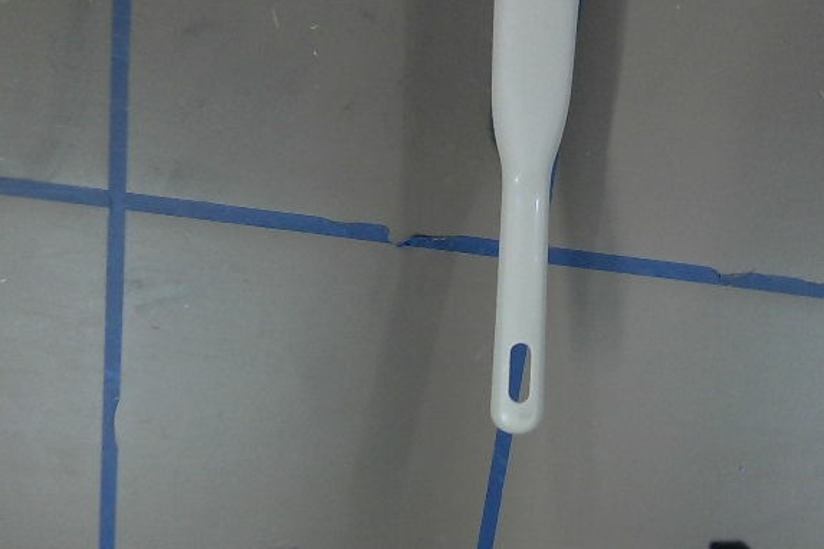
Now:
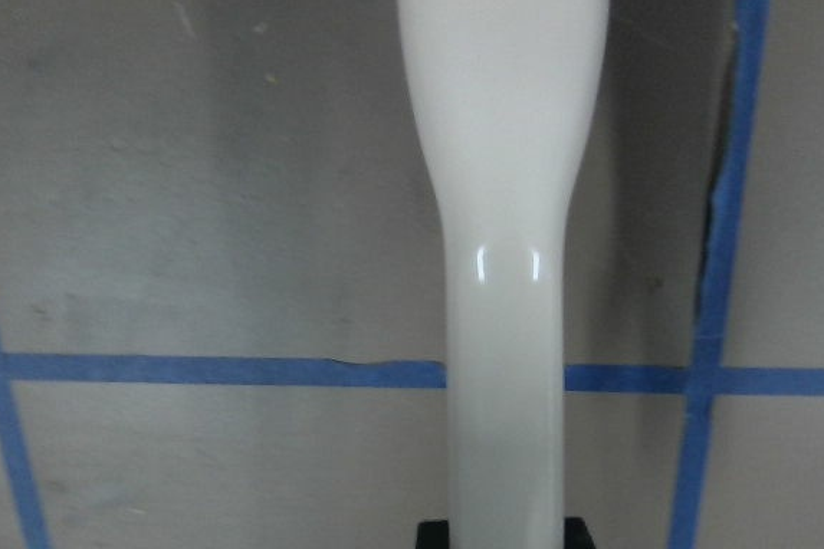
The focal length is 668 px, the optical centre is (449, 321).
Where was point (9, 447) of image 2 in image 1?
[113, 253]
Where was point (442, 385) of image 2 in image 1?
[384, 240]
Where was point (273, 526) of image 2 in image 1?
[269, 325]
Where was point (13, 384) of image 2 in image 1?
[127, 212]
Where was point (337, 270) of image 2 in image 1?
[333, 165]
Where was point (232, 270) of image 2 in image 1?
[273, 158]
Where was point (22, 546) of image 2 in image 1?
[103, 324]
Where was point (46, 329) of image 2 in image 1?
[156, 180]
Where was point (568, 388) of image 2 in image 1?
[455, 252]
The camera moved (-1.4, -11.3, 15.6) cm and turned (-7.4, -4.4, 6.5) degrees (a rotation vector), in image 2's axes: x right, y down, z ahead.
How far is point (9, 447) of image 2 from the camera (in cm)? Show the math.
Same point in image 1: (113, 253)
Lens distortion: small
Without the rotation = (113, 253) rotated by (7.4, 4.4, -6.5) degrees = (160, 204)
Disparity in y = 204 − 447 = -243 px
Pixels from centre = 204 − 321 = -117 px
Depth = (focal length × move down − pixels from centre × move ahead) / disparity = (668 × (-11.3) − (-117) × 15.6) / (-243) = (-7548.4 − (-1825.2)) / (-243) = -5723.2 / (-243) = 23.6 cm
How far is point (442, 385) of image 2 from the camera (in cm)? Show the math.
Same point in image 1: (384, 240)
Lens distortion: small
Without the rotation = (384, 240) rotated by (7.4, 4.4, -6.5) degrees = (421, 157)
Disparity in y = 157 − 385 = -228 px
Pixels from centre = 157 − 321 = -164 px
Depth = (focal length × move down − pixels from centre × move ahead) / disparity = (668 × (-11.3) − (-164) × 15.6) / (-228) = (-7548.4 − (-2558.4)) / (-228) = -4990 / (-228) = 21.9 cm
